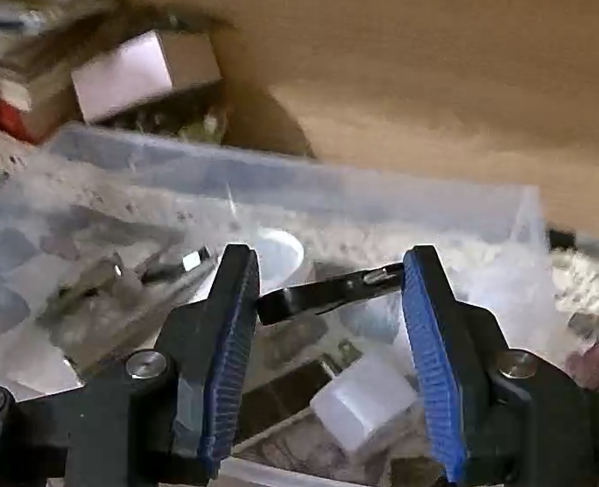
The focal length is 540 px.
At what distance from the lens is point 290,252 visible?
26.5cm

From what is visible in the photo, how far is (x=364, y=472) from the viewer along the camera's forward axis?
21.6cm

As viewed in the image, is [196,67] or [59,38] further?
[196,67]

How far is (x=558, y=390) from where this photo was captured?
2.91 inches

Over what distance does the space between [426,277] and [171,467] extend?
6.1cm

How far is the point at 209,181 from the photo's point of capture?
29.0 centimetres

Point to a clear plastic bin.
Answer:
[428,201]

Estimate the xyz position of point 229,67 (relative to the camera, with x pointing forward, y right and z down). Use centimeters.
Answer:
(35.6, -4.9, -12.0)

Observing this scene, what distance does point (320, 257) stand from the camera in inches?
12.28

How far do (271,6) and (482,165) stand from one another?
17.5cm

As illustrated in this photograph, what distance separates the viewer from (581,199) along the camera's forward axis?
1.102 ft

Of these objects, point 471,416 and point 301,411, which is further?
point 301,411

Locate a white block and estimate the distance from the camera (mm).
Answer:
(362,398), 206 mm

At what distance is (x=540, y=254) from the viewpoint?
209 millimetres

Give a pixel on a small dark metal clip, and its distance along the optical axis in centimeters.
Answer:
(332, 294), 12.6 centimeters

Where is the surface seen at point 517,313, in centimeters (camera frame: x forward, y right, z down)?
(22.6, 9.5, 3.4)

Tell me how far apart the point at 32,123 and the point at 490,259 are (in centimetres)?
28.5

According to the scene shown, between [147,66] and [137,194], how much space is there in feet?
0.248

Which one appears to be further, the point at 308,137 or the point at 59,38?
the point at 308,137

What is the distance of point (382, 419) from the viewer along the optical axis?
199 millimetres
